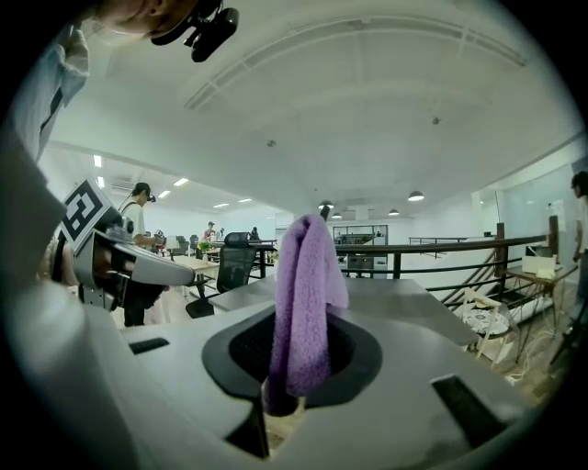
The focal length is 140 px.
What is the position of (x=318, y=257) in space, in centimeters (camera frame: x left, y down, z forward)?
(-1.5, 1.7, 8.9)

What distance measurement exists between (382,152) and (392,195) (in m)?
2.716

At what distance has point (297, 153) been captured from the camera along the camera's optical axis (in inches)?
135.32

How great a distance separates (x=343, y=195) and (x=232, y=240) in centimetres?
521.3

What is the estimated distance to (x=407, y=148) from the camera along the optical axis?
274.3cm

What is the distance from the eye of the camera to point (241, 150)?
2.749 m

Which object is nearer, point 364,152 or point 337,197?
point 364,152

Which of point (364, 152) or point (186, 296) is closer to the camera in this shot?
point (186, 296)

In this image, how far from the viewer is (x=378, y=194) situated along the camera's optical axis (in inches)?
203.37

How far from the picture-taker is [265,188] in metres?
3.882

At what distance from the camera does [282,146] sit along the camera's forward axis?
10.395ft

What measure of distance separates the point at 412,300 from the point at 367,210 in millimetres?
6628

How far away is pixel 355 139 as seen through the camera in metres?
2.870

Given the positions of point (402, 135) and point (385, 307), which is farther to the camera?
point (402, 135)

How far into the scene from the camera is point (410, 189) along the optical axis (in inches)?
171.12

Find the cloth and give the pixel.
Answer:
(303, 294)

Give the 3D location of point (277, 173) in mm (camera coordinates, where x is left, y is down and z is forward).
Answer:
(518, -1712, 3832)

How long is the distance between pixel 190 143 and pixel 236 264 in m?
2.402
